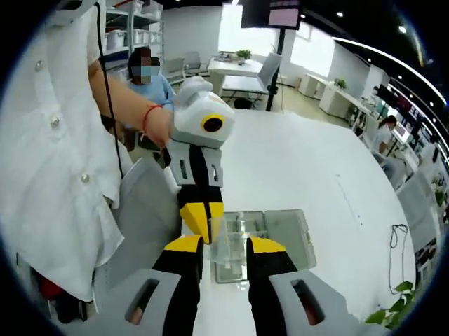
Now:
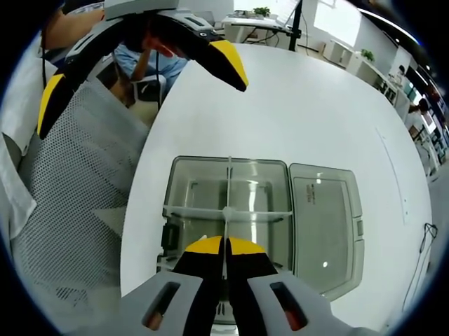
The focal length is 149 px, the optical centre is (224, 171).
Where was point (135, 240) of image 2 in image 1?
hidden
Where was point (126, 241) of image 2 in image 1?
hidden
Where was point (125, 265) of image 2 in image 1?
hidden
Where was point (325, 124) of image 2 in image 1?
[288, 180]
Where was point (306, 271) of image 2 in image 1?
hidden
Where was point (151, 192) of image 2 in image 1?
hidden
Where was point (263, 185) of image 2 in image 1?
[253, 222]
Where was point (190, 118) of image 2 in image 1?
hidden
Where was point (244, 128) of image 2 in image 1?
[240, 192]
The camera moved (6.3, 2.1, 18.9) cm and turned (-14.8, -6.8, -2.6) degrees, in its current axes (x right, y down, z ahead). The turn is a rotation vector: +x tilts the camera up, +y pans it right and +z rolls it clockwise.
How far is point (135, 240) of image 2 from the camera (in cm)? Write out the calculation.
In image 1: hidden, so can't triangulate
Estimated depth: about 14.7 cm
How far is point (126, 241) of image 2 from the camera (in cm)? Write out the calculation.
In image 1: hidden, so can't triangulate
Estimated depth: about 14.6 cm
